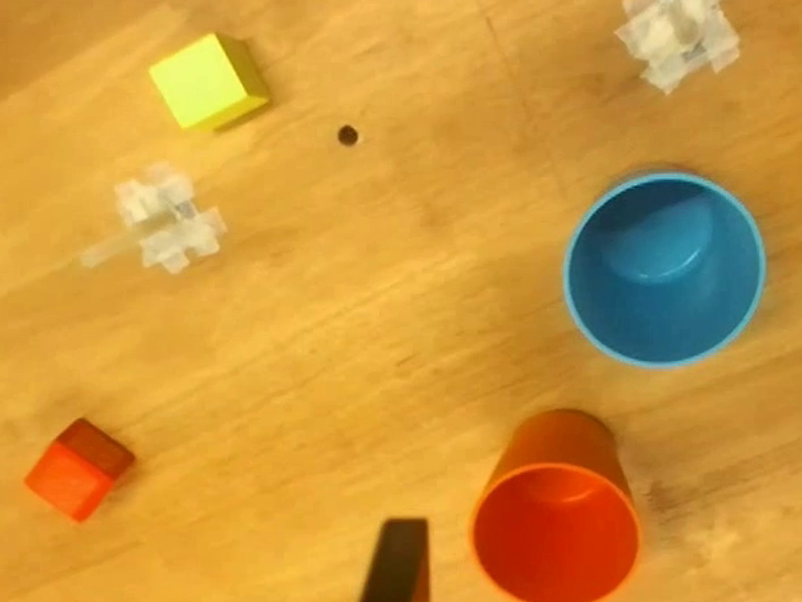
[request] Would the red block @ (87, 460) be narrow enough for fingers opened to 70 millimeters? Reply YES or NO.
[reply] YES.
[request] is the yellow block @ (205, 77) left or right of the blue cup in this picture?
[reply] left
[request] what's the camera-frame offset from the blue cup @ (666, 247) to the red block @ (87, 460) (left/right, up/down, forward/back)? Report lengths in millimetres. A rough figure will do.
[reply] 292 to the left; 100 down; 53 forward
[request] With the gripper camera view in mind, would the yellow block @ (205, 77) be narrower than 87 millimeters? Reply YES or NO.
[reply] YES.
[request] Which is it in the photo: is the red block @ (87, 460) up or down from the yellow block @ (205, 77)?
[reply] down
